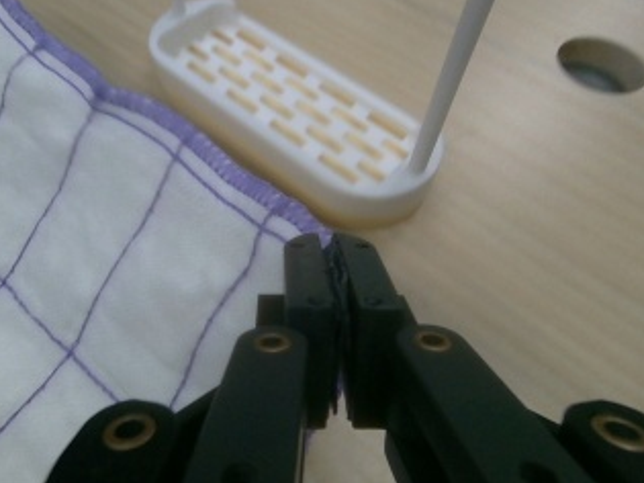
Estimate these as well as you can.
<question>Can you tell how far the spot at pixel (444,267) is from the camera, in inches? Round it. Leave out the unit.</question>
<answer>8</answer>
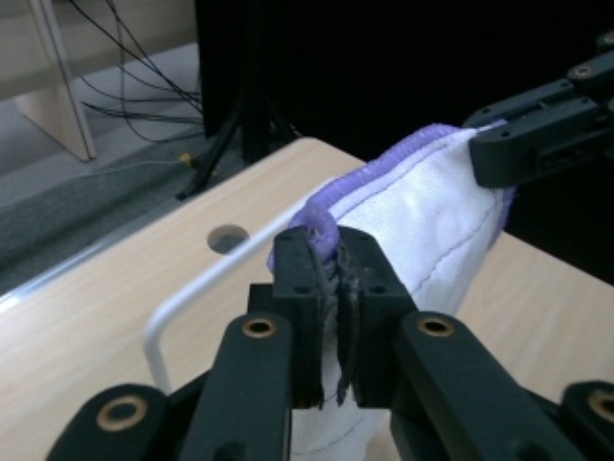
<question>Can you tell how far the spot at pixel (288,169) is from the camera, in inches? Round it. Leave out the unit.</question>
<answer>23</answer>
